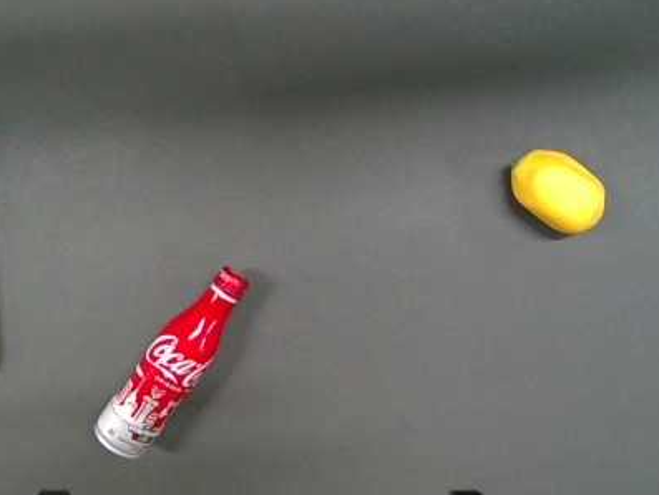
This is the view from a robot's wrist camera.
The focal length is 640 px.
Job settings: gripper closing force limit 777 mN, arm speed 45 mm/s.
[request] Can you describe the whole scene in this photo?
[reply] A red and white Coca-Cola bottle lies on its side at the lower left of a plain dark grey surface. A yellow, lemon-like object sits at the upper right, with a wide empty area between the two. Small dark shapes just show at the bottom edge.
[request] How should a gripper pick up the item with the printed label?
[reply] Close the jaws across its narrow width near the middle of the body, gently enough not to dent it or let it roll.
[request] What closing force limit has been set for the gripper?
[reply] The gripper's closing force limit is 777 mN.
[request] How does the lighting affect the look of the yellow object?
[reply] Its upper face is brightly lit and looks washed out, with little surface detail visible.
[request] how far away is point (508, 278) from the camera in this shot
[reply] 57.6 centimeters.
